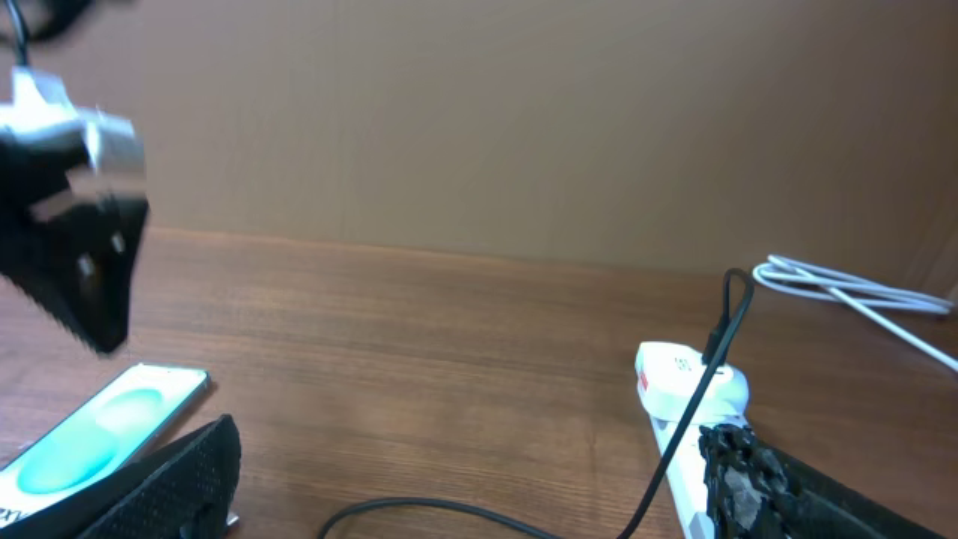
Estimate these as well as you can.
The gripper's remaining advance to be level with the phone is 17.6 cm.
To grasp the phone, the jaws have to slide left.
